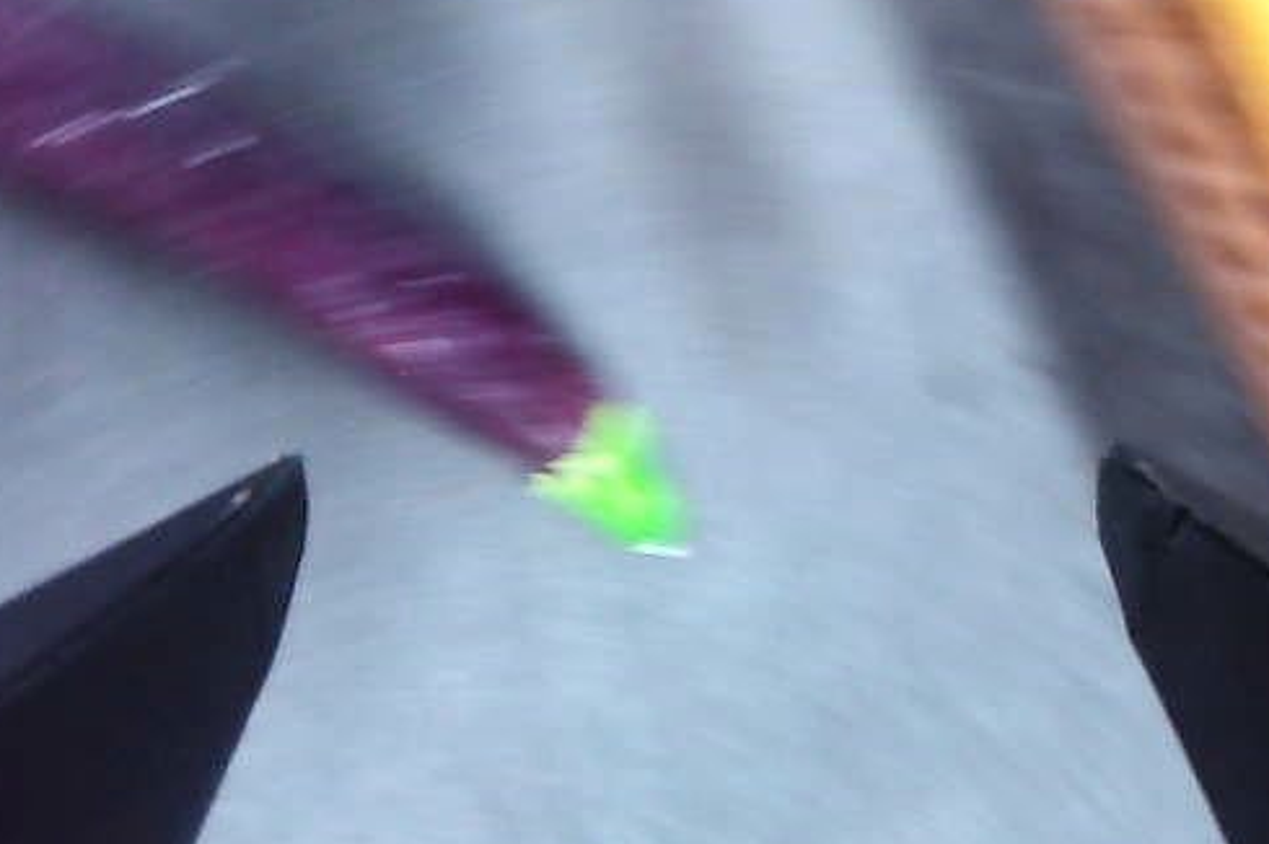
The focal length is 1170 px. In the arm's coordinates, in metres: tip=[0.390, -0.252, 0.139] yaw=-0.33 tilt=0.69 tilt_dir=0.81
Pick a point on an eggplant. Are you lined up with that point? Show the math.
Eggplant: at (32, 84)
Going straight down, the gripper lands at: (517, 527)
Offset right in the image ≈ -0.091 m
Offset up in the image ≈ 0.072 m
Image right, in the arm's axes = (cos(yaw), sin(yaw)) = (cos(-0.33), sin(-0.33)) = (0.946, -0.324)
Image up, in the arm's axes = (-sin(yaw), cos(yaw)) = (0.324, 0.946)
Move = offset right × image right + offset up × image up = -0.091 × (0.946, -0.324) + 0.072 × (0.324, 0.946) = (-0.063, 0.098) m
New position = tip + move = (0.390, -0.252) + (-0.063, 0.098) = (0.327, -0.154) m
Distance to move = √((-0.063)² + 0.098²) = 0.117 m
Lined up (within 0.02 m)? 0.117 ≥ 0.02, so no
